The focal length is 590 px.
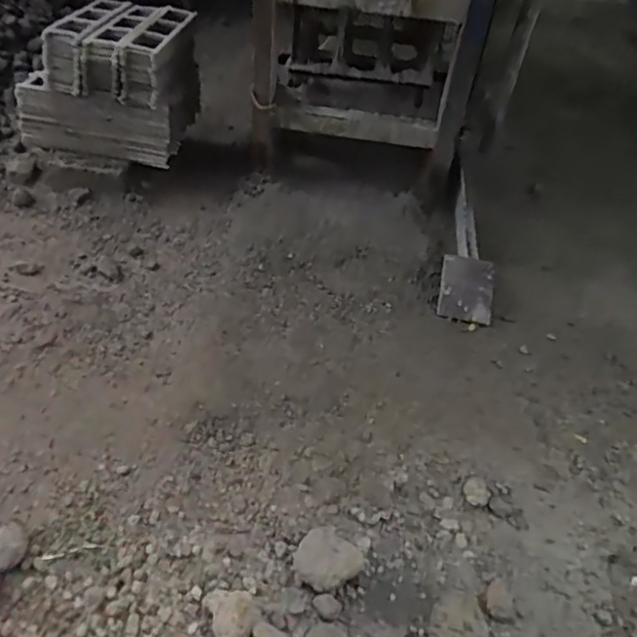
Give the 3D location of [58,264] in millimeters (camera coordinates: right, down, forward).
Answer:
(-620, -129, 1389)

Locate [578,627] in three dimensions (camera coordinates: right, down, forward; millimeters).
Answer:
(368, 438, 868)

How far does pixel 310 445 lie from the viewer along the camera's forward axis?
107.0 centimetres

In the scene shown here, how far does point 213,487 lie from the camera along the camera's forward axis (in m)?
0.995

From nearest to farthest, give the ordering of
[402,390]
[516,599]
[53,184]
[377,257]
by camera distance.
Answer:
[516,599]
[402,390]
[377,257]
[53,184]

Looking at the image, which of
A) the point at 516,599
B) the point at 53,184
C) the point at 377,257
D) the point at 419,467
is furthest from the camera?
the point at 53,184

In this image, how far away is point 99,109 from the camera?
151.2 centimetres

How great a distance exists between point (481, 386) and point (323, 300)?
382 mm

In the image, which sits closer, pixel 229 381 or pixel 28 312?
pixel 229 381

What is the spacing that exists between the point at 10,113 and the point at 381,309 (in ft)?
4.704

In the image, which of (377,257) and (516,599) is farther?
(377,257)

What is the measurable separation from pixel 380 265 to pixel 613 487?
0.674 metres

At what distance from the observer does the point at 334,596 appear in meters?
0.879

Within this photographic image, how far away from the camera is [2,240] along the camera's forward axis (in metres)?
1.471

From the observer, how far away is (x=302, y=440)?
1076mm

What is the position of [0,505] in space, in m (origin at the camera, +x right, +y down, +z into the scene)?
(-0.518, 0.305, 0.960)

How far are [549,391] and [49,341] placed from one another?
3.388 feet

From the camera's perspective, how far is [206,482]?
100.1 centimetres

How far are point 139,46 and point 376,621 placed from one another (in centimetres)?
132.7

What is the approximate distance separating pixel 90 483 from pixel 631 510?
922 mm

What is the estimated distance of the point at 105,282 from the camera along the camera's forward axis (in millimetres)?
1333

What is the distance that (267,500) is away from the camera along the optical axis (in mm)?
985

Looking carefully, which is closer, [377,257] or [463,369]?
[463,369]
